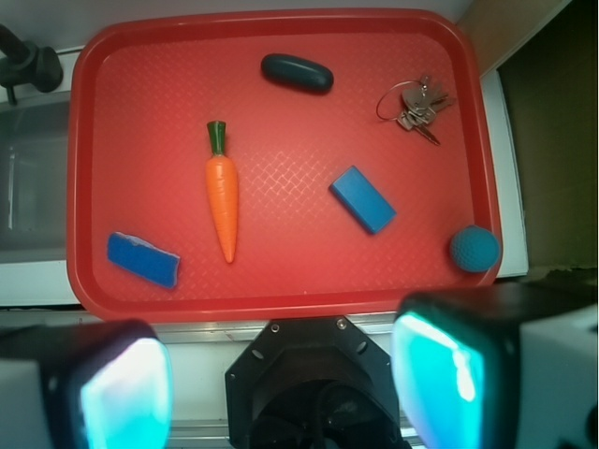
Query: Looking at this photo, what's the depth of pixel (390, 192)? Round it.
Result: 29 cm
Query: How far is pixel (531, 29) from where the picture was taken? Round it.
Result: 22 cm
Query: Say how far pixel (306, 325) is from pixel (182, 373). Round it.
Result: 12 cm
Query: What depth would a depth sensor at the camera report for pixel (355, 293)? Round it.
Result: 28 cm
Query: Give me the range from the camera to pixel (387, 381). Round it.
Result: 25 cm
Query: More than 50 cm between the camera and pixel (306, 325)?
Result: nope
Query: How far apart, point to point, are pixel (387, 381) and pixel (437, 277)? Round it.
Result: 10 cm
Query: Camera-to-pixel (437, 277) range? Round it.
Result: 28 cm
